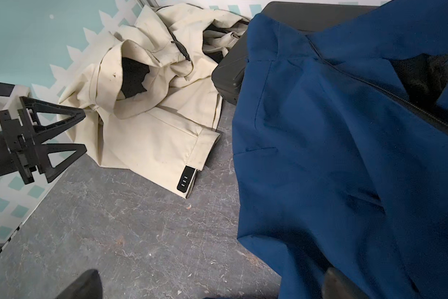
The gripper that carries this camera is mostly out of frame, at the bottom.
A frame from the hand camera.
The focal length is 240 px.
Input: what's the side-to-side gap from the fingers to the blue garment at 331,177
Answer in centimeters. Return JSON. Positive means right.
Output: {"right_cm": 10.6}
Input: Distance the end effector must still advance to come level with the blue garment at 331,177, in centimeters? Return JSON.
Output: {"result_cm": 12.6}
